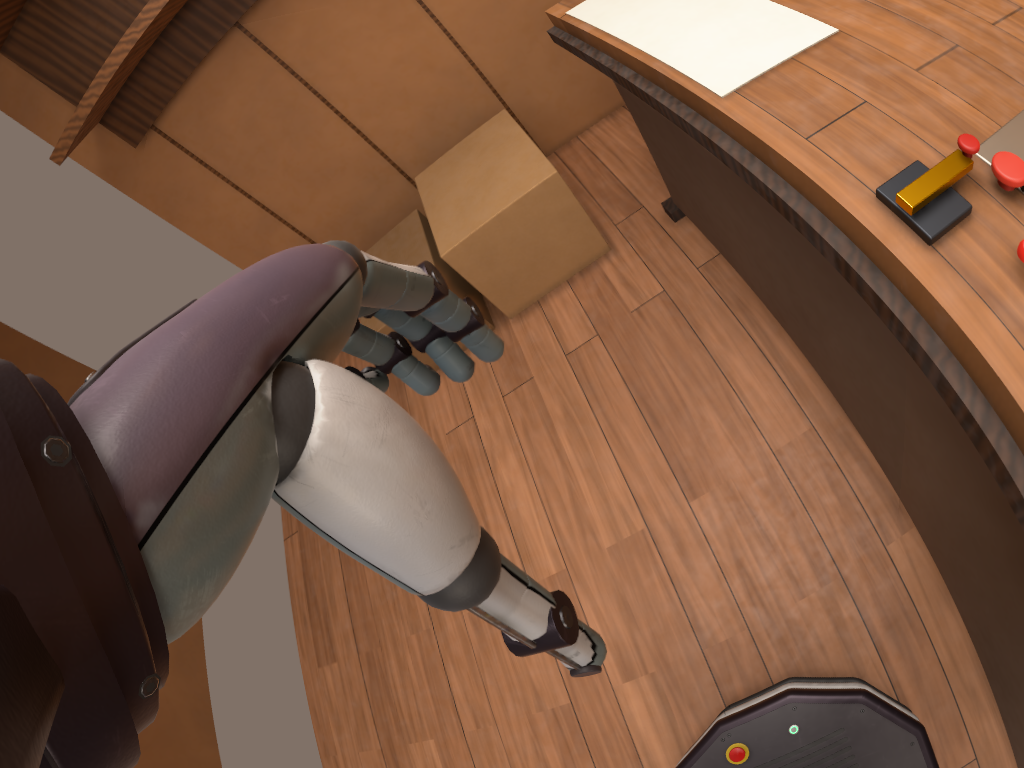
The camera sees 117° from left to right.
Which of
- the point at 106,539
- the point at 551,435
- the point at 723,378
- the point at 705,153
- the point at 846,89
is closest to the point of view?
the point at 106,539

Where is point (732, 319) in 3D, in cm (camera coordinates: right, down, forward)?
(64.9, -19.0, 137.0)

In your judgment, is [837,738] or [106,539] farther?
[837,738]

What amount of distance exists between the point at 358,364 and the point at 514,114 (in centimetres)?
132.0

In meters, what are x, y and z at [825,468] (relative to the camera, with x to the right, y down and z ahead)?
(0.786, 0.212, 1.076)

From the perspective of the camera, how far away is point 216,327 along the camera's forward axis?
0.235 ft

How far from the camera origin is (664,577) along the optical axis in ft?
3.930

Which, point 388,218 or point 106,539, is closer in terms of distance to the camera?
point 106,539

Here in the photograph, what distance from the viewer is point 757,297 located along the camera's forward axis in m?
1.349

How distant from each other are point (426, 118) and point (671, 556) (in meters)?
1.811

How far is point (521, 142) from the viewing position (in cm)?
155.2

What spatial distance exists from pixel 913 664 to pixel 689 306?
1.193 m

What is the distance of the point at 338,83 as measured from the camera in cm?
158.1

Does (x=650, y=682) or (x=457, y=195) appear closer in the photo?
(x=650, y=682)

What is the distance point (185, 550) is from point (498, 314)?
1856 mm

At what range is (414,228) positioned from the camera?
1.825 m

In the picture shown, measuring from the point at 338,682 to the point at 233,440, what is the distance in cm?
201.8

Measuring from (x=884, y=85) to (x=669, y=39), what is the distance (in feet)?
1.302

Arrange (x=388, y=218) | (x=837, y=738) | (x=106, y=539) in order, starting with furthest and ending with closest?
1. (x=388, y=218)
2. (x=837, y=738)
3. (x=106, y=539)

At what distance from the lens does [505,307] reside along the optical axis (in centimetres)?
178.1

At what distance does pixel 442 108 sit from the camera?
1.803 meters

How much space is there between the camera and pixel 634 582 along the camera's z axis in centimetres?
123.5

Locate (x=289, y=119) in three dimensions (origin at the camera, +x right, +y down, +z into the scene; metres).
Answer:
(-0.861, -1.024, 1.622)
